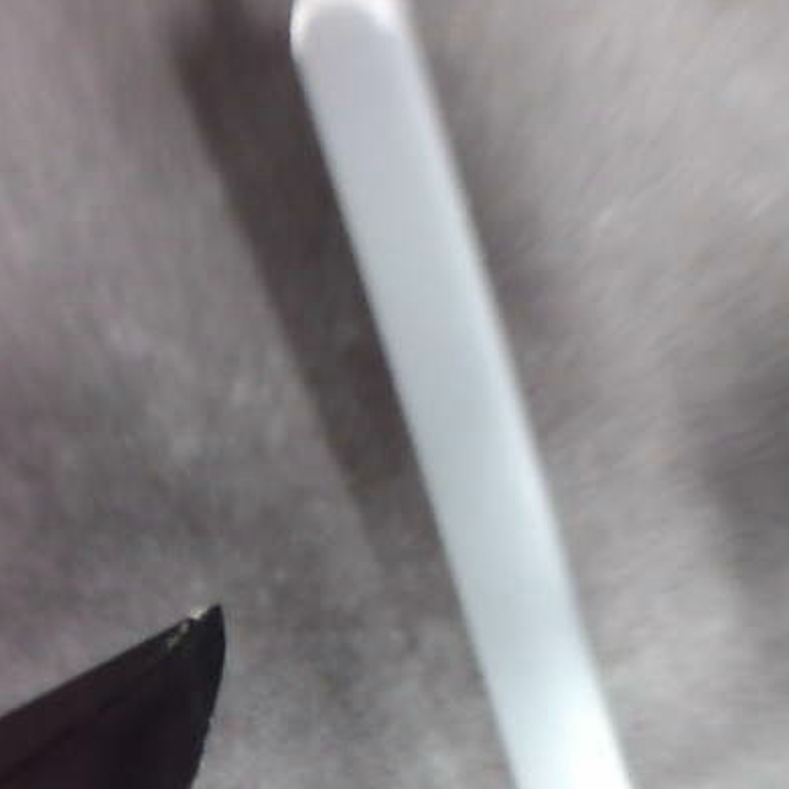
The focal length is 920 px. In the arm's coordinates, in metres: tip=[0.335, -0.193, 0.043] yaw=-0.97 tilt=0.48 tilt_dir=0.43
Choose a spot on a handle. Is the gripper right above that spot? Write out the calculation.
Handle: at (465, 469)
Spot straight below the gripper: (515, 620)
Error right in the picture ~ -0.009 m
Error up in the picture ~ 0.026 m
Picture right, in the arm's axes = (cos(yaw), sin(yaw)) = (cos(-0.97), sin(-0.97)) = (0.565, -0.825)
Picture up, in the arm's axes = (-sin(yaw), cos(yaw)) = (0.825, 0.565)
Move = error right * picture right + error up * picture up = -0.009 * (0.565, -0.825) + 0.026 * (0.825, 0.565) = (0.016, 0.022) m
New position = tip + move = (0.335, -0.193) + (0.016, 0.022) = (0.351, -0.171) m
Distance to move = sqrt(0.016**2 + 0.022**2) = 0.027 m
Lined up (within 0.02 m)? 0.027 >= 0.02, so no
